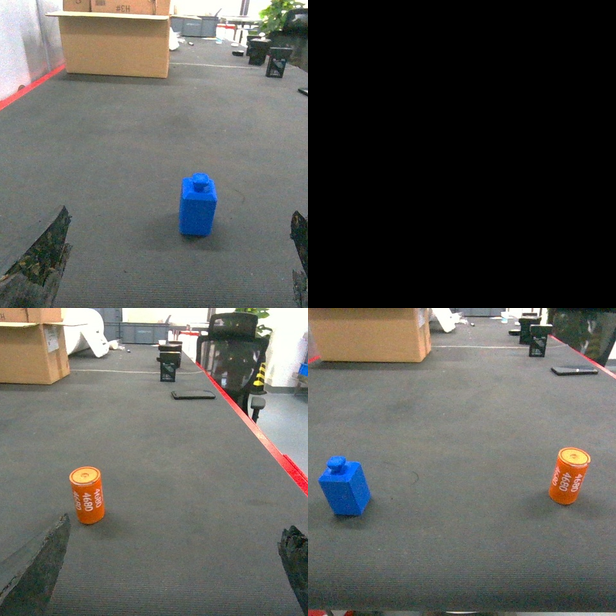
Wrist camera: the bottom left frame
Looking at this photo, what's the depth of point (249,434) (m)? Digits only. 0.746
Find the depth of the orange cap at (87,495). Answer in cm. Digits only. 36.7
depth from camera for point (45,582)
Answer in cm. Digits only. 8.1
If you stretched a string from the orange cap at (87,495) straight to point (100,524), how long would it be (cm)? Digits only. 6.1
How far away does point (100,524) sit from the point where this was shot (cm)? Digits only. 40.1
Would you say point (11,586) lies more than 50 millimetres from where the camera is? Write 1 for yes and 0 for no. 1
